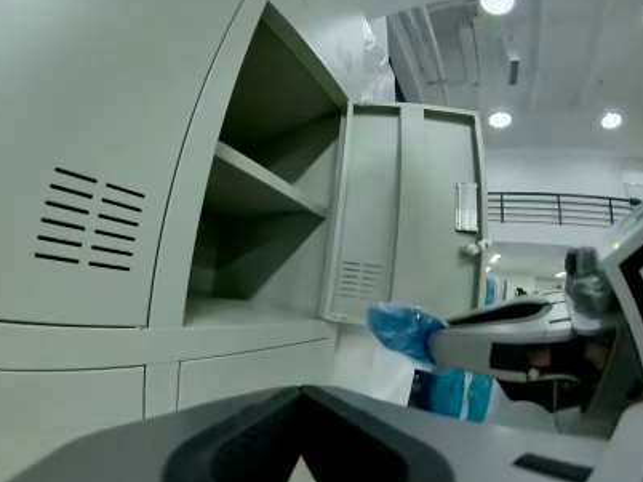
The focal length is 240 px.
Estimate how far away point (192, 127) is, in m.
0.184
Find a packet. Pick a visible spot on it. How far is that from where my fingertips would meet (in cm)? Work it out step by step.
Where the fingertips would meet: pixel (314, 382), depth ≈ 11.0 cm
Packet: pixel (405, 333), depth ≈ 17.4 cm
Forward = object depth − fingertip depth = 17.4 − 11.0 = 6.4 cm
Right of the fingertips ≈ 7.5 cm
Down from the fingertips ≈ -0.5 cm
Straight-line distance = √(forward² + right² + down²) = √(6.4² + 7.5² + (-0.5)²) = 9.9 cm
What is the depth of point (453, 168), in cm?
37.1
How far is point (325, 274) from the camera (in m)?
0.415
